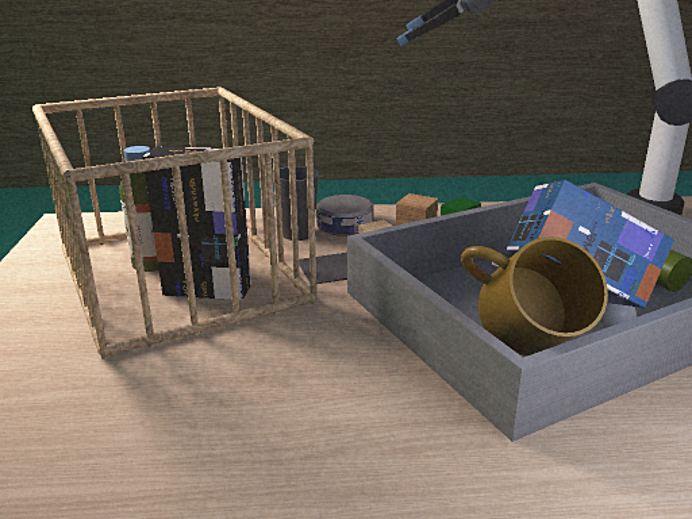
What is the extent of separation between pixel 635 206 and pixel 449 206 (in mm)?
245

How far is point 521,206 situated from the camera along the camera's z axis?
86.3 cm

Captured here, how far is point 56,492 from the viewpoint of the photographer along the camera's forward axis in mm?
513

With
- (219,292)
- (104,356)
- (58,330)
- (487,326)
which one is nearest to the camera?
(487,326)

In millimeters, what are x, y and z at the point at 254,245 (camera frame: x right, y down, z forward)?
(-127, -20, 923)

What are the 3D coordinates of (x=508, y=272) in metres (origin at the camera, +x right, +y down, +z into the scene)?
(0.138, 0.011, 0.555)

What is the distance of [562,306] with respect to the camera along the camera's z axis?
2.075 ft

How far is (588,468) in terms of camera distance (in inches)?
20.82

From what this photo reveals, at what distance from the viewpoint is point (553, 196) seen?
2.006 ft

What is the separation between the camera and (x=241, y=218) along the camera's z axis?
75.6 centimetres

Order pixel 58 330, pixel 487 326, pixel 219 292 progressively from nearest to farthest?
pixel 487 326, pixel 58 330, pixel 219 292

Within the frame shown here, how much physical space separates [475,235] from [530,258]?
9.10 inches

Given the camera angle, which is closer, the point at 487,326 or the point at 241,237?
the point at 487,326

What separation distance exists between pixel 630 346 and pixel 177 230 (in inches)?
19.28

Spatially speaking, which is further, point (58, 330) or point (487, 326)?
point (58, 330)

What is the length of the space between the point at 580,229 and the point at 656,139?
43.9cm

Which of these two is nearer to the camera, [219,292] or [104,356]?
[104,356]

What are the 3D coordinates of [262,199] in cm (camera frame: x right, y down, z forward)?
(-10.7, -7.8, 85.3)

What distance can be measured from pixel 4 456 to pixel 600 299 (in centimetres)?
51.7

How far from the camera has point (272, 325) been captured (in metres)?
0.731

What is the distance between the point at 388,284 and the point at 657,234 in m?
0.269

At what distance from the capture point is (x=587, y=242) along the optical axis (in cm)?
60.9

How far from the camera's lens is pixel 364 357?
26.50 inches
